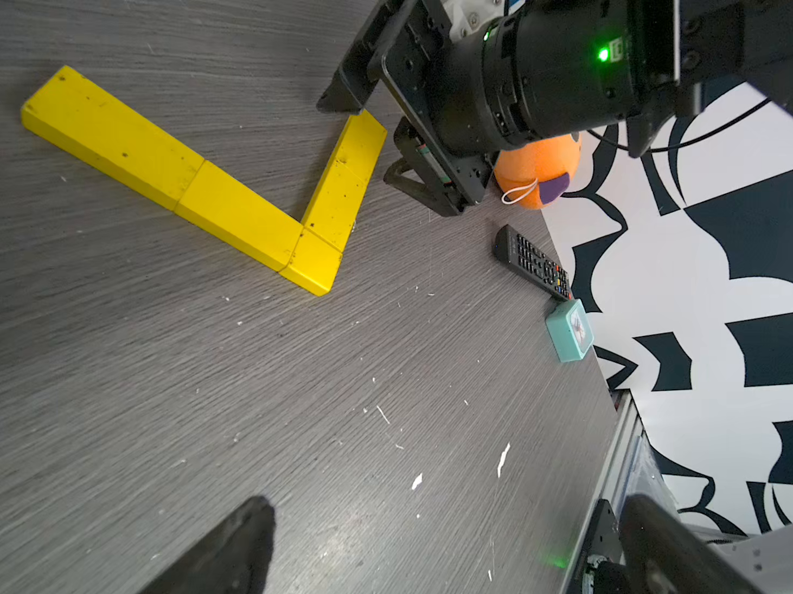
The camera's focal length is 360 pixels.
**Find the depth of the black remote control at <516, 251>. Answer in a sentence.**
I'd estimate 41.4 centimetres.

**Could you tell me whether the short yellow brick at <223, 206> would fit into a gap 2 centimetres wide?**
no

**Based on this photo, what's the distance between the short yellow brick at <223, 206> and the black remote control at <516, 251>? Answer in a sentence.**
It comes to 29.7 centimetres.

